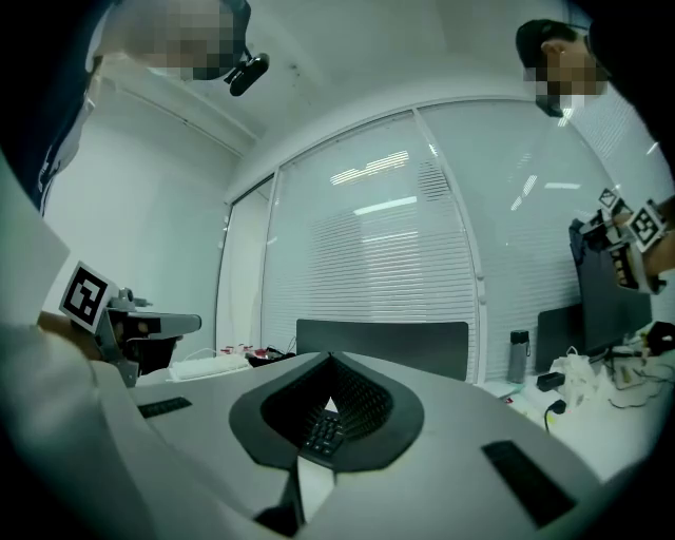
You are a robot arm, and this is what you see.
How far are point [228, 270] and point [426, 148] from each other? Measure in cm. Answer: 198.7 cm
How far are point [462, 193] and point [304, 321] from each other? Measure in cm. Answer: 99.2 cm
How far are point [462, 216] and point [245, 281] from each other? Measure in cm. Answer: 159.4 cm
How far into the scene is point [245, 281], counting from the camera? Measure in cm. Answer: Roughly 133.3 cm.
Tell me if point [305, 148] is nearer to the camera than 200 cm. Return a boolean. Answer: True
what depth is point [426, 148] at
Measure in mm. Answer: It's 685 mm away.
